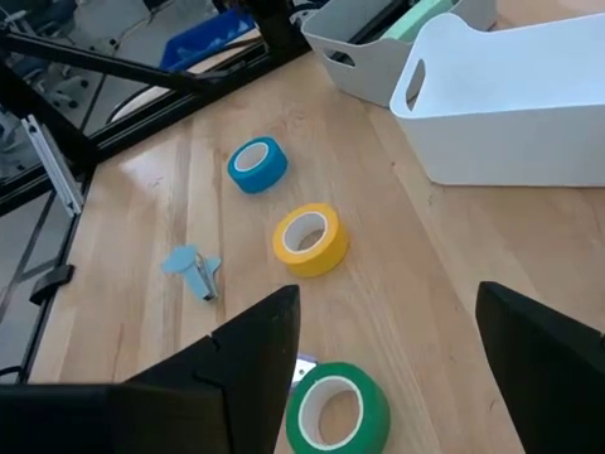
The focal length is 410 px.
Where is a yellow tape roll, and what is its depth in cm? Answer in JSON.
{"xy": [311, 260], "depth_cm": 32.7}
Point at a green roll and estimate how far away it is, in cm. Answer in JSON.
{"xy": [337, 377], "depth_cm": 25.7}
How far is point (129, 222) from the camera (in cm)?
51.0
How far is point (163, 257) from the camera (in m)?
0.44
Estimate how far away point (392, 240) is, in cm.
33.5
